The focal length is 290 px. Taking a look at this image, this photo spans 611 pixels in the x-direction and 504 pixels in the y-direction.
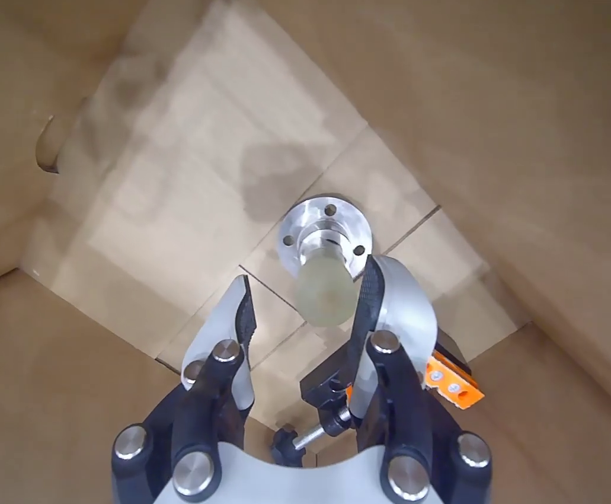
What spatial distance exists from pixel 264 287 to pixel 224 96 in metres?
0.115

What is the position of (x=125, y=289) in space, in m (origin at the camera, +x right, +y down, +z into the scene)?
(-0.121, 0.027, 0.187)

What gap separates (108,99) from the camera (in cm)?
14.5

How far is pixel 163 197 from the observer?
16.6cm

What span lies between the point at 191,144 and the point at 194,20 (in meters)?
0.058

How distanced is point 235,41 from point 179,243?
4.53 inches

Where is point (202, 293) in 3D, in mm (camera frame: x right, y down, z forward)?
(-70, 31, 191)

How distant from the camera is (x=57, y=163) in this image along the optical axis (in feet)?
0.505

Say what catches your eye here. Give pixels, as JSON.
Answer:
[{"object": "pale cylinder", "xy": [325, 297]}, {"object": "round metal flange", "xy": [325, 229]}, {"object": "orange block", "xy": [451, 384]}]

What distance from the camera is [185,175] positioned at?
16.2cm

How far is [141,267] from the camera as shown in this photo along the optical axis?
0.181m

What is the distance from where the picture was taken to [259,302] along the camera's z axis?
0.649ft

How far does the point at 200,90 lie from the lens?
5.78 inches

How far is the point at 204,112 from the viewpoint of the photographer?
0.495 ft

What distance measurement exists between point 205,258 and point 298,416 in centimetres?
15.6
